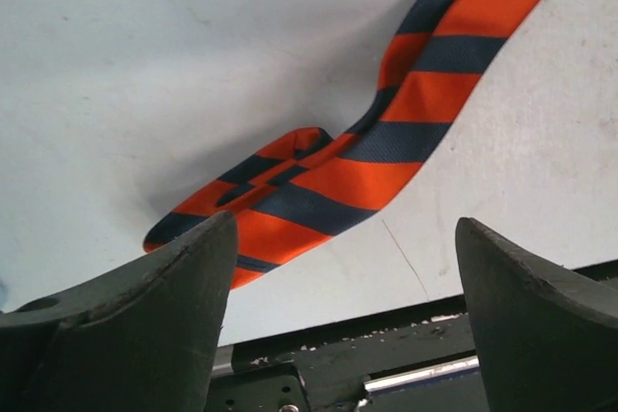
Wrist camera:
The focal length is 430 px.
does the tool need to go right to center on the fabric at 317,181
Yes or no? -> no
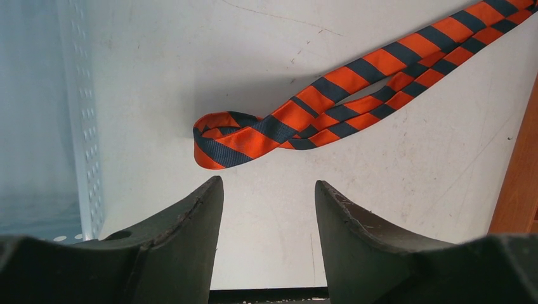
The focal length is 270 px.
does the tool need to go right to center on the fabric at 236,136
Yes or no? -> no
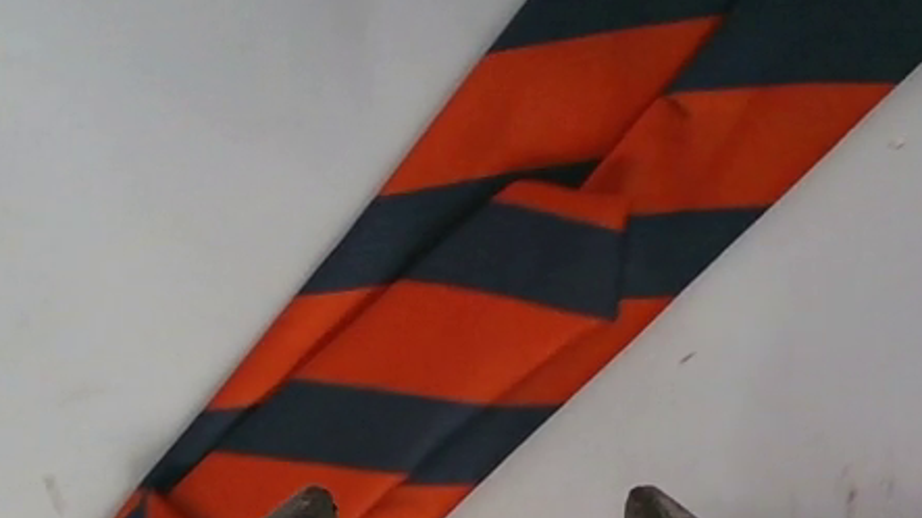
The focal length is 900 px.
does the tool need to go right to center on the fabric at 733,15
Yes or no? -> yes
